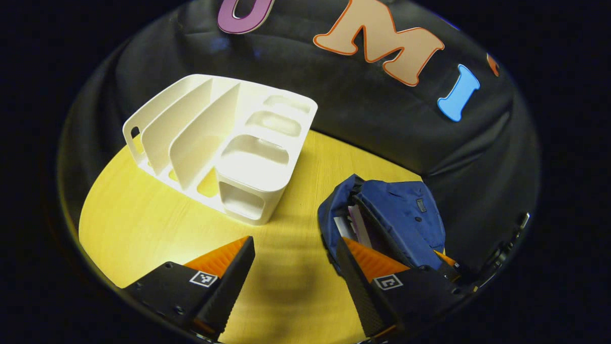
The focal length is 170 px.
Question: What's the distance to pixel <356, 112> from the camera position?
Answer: 44.8 cm

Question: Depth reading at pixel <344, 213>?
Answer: 33.1 cm

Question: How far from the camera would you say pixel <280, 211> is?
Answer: 32.2 cm

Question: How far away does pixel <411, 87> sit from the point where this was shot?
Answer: 33.4 cm

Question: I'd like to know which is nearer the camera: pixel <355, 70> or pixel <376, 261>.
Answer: pixel <376, 261>

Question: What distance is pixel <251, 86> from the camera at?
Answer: 29.0 cm

